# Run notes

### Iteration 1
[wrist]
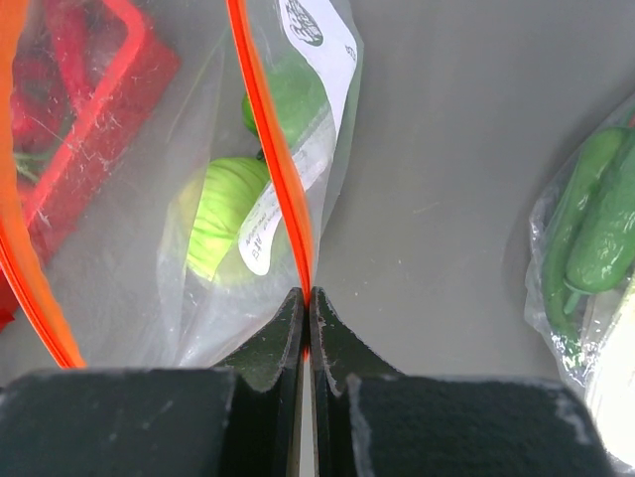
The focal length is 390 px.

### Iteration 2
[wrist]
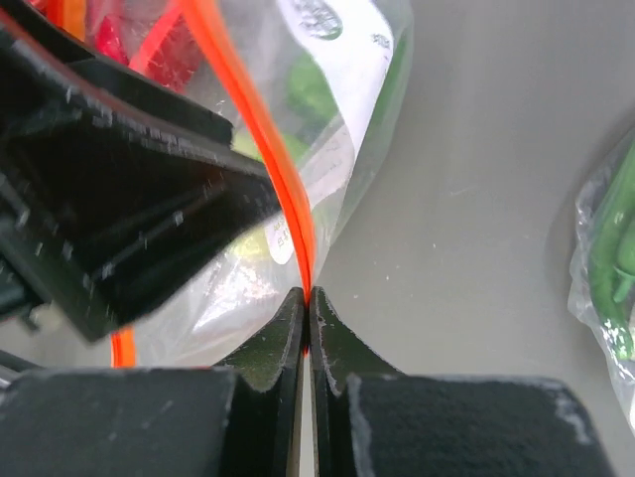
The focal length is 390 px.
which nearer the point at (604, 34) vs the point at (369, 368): the point at (369, 368)
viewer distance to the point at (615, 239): 24.9 centimeters
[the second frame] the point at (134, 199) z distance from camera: 11.0 centimeters
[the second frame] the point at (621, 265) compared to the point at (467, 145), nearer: the point at (621, 265)
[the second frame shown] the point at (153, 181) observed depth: 11.2 centimeters
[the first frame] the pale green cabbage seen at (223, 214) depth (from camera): 27.9 centimeters
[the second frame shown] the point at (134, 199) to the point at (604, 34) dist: 32.6 centimeters
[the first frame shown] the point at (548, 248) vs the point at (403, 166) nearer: the point at (548, 248)
